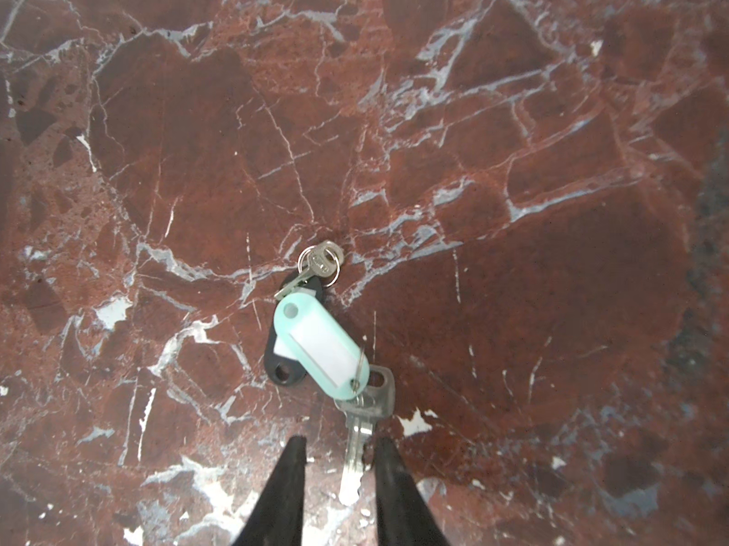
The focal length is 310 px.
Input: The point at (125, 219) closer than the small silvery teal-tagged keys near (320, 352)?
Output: No
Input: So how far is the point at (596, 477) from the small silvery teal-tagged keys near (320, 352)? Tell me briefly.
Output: Around 0.109 m.
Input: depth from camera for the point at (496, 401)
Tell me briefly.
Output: Somewhere near 0.126 m.
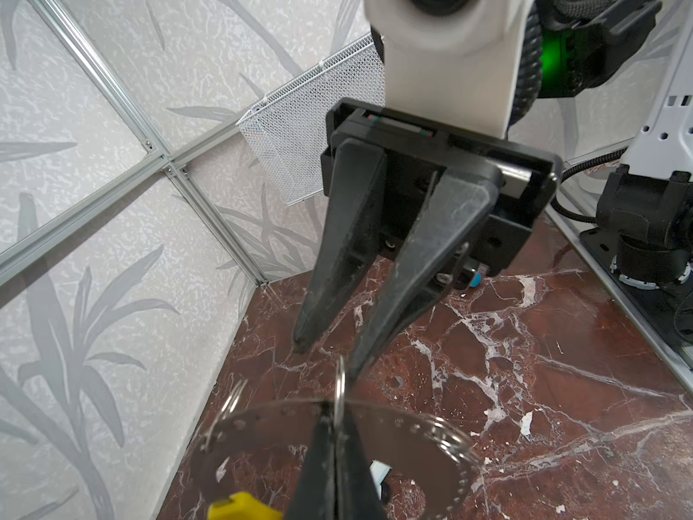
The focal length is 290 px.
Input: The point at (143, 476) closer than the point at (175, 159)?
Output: Yes
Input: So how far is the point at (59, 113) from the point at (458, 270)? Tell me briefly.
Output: Around 0.730 m.
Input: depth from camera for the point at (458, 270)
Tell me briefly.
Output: Somewhere near 0.137 m.
